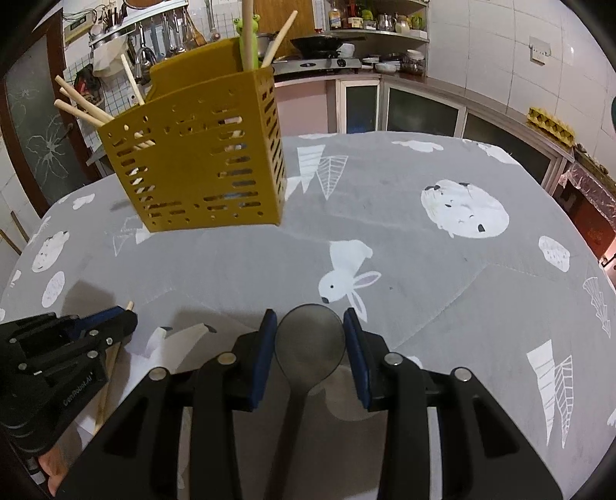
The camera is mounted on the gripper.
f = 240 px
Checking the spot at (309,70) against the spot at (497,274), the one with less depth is the spot at (497,274).
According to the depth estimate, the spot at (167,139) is one hundred forty-three millimetres from the camera.
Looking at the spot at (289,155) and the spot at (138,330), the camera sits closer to the spot at (138,330).
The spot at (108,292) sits one hundred sixty-four millimetres from the camera.
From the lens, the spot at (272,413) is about one hundred six millimetres away.
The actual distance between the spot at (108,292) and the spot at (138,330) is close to sixty-eight millimetres.
